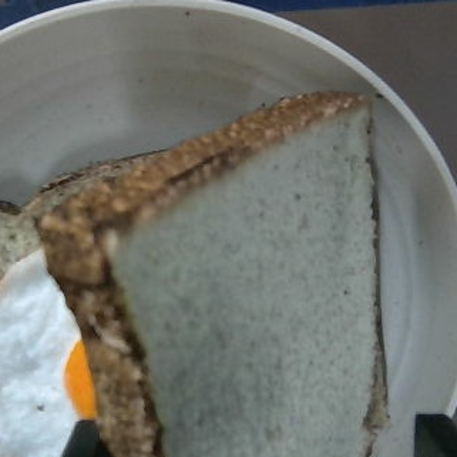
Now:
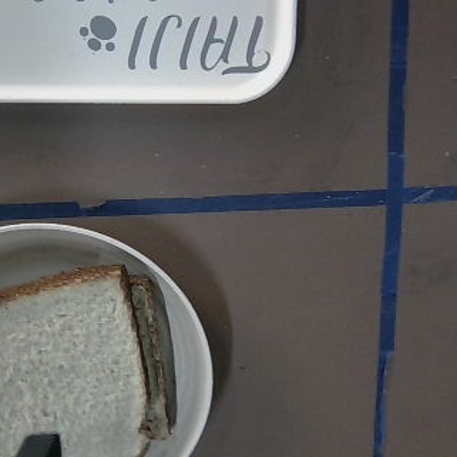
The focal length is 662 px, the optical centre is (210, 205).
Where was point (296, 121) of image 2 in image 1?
out of view
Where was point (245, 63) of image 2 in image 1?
out of view
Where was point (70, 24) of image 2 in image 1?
out of view
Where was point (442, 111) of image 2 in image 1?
out of view
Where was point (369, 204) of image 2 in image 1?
out of view
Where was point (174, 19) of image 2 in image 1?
out of view
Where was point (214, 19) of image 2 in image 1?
out of view
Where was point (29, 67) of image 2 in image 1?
out of view
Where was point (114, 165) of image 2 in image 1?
out of view
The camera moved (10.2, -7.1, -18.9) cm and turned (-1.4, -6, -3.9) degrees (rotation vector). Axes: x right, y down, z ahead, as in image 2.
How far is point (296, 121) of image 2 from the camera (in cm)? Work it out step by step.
In image 1: out of view, so can't triangulate
Depth ~ 38.5 cm
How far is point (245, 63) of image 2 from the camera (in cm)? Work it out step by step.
In image 1: out of view, so can't triangulate
Depth ~ 37.5 cm
